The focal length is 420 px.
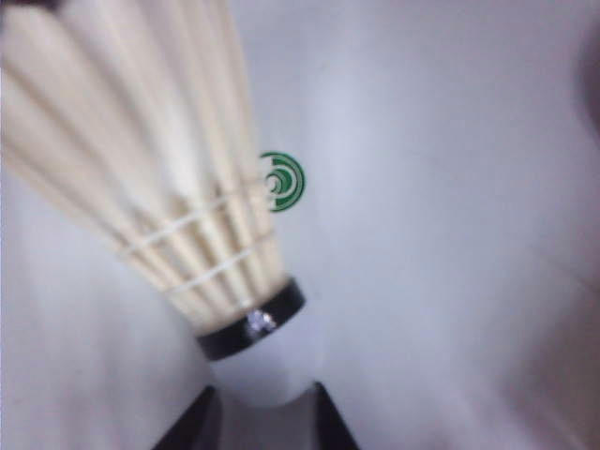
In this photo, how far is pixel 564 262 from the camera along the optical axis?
4.50 inches

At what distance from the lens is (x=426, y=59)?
0.424 feet

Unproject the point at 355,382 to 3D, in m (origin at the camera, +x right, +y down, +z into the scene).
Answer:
(0.012, 0.040, 0.109)

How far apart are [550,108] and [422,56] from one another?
4.0cm

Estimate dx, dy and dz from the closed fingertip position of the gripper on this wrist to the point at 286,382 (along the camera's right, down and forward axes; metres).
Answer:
(0.004, 0.001, 0.012)

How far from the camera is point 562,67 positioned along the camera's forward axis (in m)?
0.13

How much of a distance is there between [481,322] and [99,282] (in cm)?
10.2

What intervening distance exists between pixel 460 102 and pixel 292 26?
0.06 m

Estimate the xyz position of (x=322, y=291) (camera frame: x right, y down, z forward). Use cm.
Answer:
(0.4, 1.7, 11.4)

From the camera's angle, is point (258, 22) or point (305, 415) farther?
point (258, 22)

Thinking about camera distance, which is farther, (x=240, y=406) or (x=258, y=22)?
(x=258, y=22)

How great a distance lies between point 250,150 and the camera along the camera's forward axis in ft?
0.41

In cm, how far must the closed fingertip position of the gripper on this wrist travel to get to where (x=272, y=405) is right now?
1.4

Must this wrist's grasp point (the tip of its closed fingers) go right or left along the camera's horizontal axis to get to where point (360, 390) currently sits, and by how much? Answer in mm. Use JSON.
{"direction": "right", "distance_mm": 23}

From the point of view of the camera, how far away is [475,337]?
111mm

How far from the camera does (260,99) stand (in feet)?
0.42

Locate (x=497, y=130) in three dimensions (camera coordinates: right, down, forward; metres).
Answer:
(0.055, -0.028, 0.123)

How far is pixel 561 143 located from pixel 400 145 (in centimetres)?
4.5

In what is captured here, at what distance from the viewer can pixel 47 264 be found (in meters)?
0.12

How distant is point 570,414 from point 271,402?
0.244 ft

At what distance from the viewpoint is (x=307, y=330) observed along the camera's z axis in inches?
4.38

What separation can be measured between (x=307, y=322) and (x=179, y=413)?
0.04 meters

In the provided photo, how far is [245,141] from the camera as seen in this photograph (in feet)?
0.41
